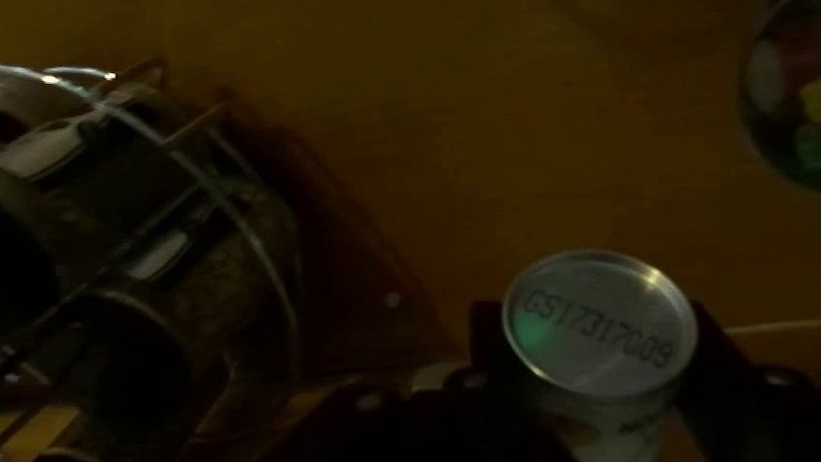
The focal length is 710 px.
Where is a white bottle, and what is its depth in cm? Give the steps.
Pixel: (616, 460)
Opposite edges: (504, 338), (673, 398)
Apparent size = √((673 − 504)² + (398 − 338)²) = 179 px
Actual size ≈ 3.5 cm
Depth = focal length × actual size / apparent size = 710 × 3.5 / 179 = 13.9 cm
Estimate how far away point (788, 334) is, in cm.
24.3
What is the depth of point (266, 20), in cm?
23.8
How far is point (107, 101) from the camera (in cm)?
22.0
